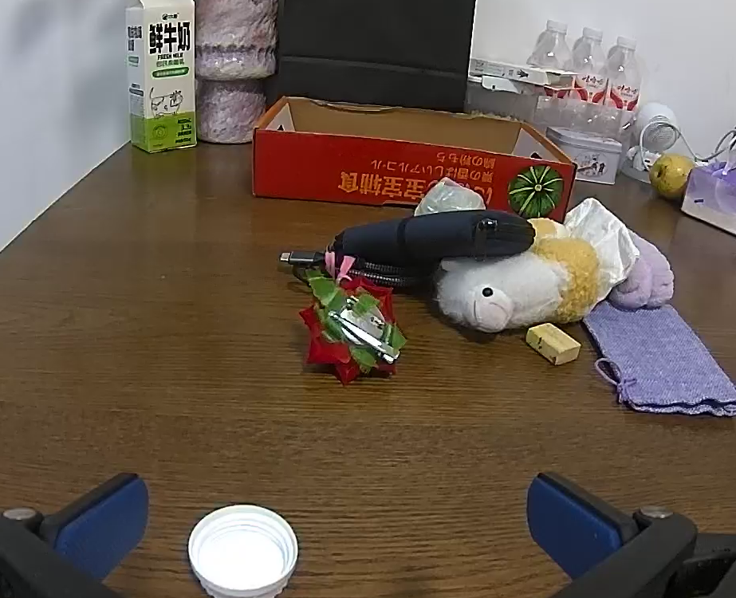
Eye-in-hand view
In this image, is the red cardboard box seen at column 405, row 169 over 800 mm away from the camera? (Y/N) N
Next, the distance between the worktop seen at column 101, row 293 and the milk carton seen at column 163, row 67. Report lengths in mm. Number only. 425
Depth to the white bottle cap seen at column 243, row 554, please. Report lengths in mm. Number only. 204
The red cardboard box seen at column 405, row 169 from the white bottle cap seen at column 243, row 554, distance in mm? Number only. 444
